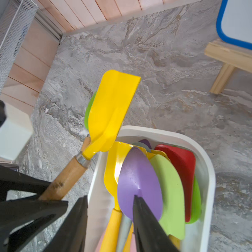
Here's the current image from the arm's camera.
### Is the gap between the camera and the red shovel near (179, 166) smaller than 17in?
yes

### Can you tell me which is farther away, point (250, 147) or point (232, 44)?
point (250, 147)

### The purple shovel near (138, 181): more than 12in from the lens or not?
no

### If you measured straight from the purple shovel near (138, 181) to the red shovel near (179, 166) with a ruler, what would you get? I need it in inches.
2.7in

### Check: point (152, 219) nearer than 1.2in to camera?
no

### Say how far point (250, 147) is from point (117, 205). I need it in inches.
8.1in

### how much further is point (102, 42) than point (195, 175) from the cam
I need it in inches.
8.8in

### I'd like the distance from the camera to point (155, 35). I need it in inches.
13.4in

